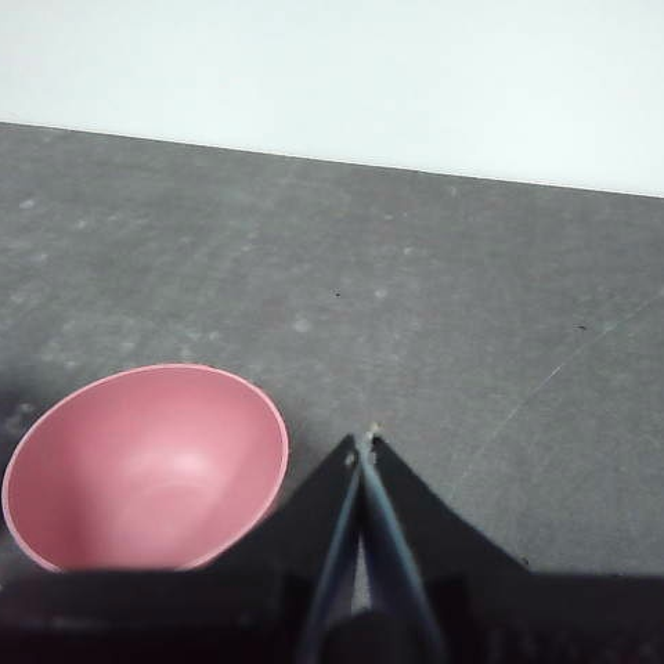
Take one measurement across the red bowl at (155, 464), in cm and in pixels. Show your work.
Actual size: about 14.6 cm
Opposite edges: (7, 468), (285, 464)
Apparent size = sqrt((285 - 7)^2 + (468 - 464)^2) = 278 px
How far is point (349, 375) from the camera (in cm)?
50.4
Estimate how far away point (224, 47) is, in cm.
74.3
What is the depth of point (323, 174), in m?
0.782
